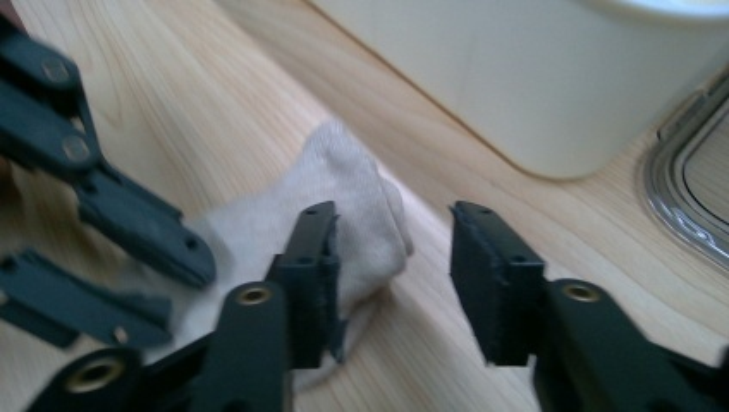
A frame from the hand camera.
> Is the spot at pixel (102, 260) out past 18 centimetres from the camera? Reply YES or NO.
NO.
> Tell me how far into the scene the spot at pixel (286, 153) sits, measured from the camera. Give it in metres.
0.162
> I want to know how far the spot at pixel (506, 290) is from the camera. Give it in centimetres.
6.9
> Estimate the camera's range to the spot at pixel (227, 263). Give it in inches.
4.1
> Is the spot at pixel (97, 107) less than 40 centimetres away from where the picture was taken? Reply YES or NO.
YES.
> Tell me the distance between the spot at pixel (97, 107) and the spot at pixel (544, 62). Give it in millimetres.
197
